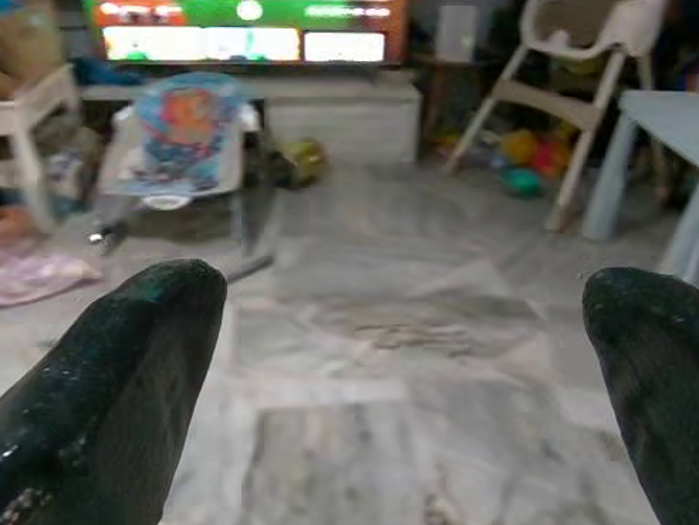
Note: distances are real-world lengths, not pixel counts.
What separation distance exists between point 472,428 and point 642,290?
1087 millimetres

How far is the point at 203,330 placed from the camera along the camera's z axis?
0.093m

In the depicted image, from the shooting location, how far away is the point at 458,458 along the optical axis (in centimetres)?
105.1

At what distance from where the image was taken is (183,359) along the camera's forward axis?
0.085m

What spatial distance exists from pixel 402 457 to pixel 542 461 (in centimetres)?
25.2

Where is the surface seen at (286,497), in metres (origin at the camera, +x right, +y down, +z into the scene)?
(-0.106, 0.393, 0.981)

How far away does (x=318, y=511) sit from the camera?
95.9cm

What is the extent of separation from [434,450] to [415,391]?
0.489ft

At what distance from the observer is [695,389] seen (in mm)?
71

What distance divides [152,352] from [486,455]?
3.536ft

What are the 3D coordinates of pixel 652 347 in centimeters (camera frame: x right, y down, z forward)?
(4.2, 1.2, 7.9)

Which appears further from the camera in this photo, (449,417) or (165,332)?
(449,417)

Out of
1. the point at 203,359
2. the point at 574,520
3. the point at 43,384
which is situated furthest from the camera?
the point at 574,520

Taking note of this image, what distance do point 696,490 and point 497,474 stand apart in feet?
3.397

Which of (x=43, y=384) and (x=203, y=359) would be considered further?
(x=203, y=359)

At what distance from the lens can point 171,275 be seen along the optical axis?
0.281 feet

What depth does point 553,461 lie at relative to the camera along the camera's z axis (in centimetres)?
105.0

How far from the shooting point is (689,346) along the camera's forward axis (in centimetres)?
7.2

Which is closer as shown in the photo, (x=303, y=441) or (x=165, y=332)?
(x=165, y=332)

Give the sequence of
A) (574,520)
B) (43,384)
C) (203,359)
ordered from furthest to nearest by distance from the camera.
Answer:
(574,520)
(203,359)
(43,384)

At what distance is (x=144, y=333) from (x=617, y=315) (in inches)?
2.69

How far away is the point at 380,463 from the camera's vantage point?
1.038 m

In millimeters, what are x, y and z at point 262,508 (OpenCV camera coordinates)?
(-144, 404, 963)
